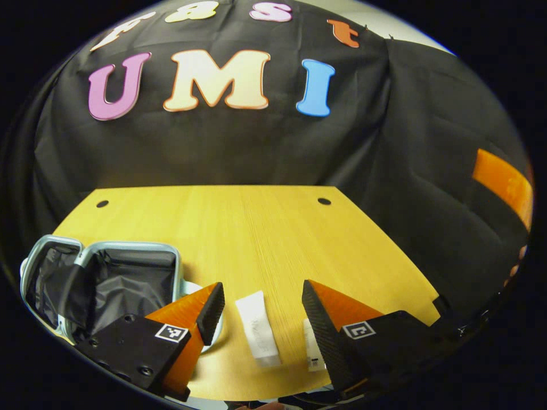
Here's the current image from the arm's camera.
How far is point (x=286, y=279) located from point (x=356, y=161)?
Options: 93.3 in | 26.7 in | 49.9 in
26.7 in
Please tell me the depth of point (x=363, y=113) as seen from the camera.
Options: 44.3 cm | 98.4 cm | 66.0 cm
66.0 cm
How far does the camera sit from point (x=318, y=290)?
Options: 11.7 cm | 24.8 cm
11.7 cm
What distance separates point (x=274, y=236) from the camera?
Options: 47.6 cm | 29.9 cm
47.6 cm
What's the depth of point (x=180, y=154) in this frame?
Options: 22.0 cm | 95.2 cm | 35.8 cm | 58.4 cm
58.4 cm
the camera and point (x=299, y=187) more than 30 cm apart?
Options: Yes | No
Yes
